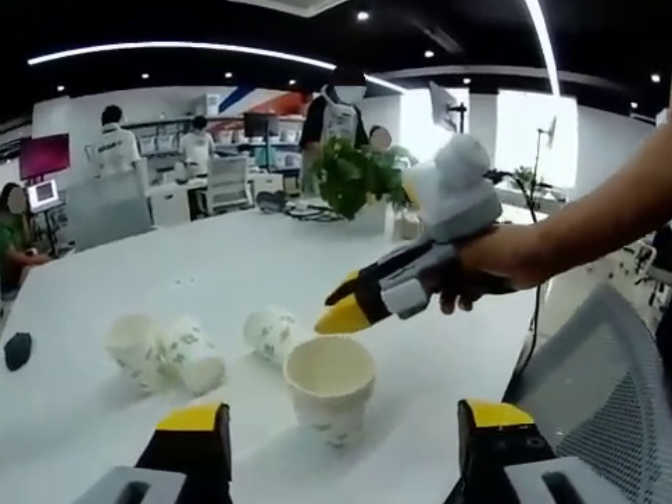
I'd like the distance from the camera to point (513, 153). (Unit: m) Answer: Around 4.51 m
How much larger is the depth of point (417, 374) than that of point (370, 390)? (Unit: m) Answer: Around 0.14 m
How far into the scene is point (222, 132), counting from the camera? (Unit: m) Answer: Around 5.15 m
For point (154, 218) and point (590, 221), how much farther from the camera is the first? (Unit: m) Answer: Around 2.30 m
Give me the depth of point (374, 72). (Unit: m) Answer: Around 5.33 m
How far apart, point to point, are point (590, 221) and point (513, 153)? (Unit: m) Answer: Around 5.59 m
